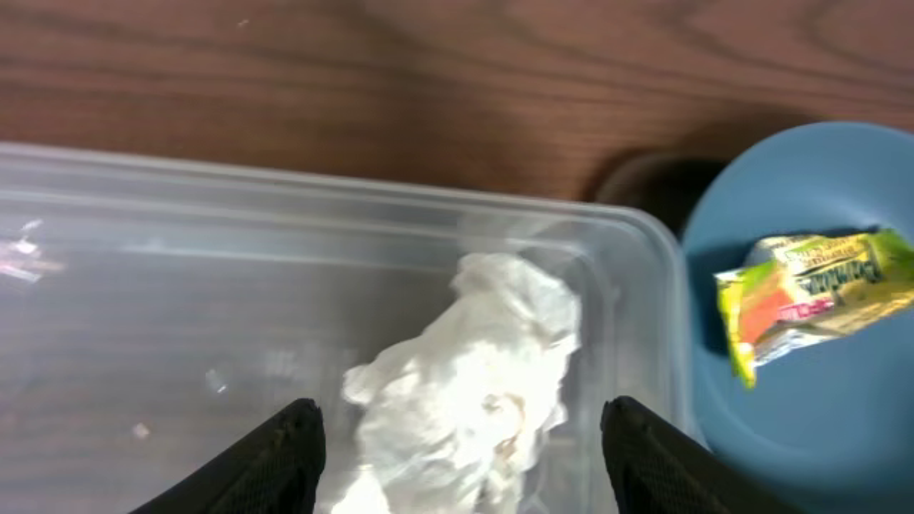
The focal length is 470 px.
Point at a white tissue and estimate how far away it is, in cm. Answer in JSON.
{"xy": [454, 391], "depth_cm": 16.9}
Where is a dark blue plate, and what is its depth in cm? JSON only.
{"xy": [814, 433], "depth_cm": 23.8}
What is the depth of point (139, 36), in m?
0.238
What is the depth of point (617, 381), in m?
0.158
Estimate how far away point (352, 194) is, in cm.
23.1
